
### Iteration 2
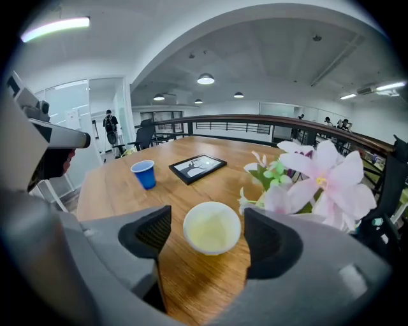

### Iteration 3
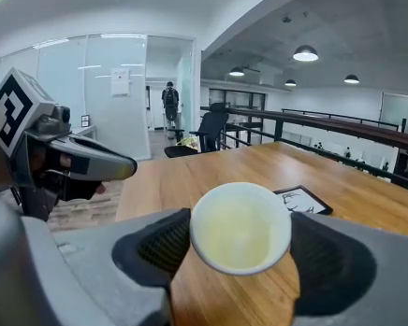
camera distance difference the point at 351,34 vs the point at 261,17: 47 cm
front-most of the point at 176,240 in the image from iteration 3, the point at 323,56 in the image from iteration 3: the point at 176,240 in the image from iteration 3
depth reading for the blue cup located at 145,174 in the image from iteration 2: 25 cm
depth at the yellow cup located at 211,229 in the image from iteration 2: 8 cm
